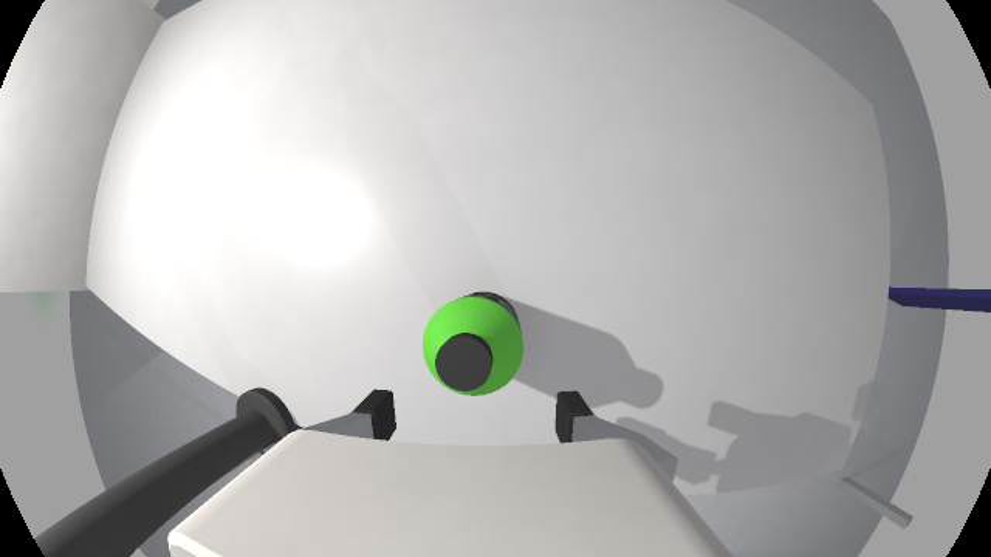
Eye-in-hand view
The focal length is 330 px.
**How far does the bottle sit to either side of the jaws? Use a full sentence.**
The side-to-side move that centers the gripper on the bottle is 0.4 centimeters left.

**Approach-axis distance from fingertips to the bottle, please. Use a full sentence.**
The forward distance from the fingertips along the tool axis to the bottle is 1.6 centimeters.

**how far left or right do the fingers have to go to be in line with the spot at pixel (669, 189)
Use a full sentence.**
The arm's lateral step to align the jaws with the spot at pixel (669, 189) is 19.0 centimeters right.

**How far off is the spot at pixel (637, 262) from the hand's fingertips? Use a full sentence.**
The spot at pixel (637, 262) is located 22.4 centimeters from the end effector's fingertips.

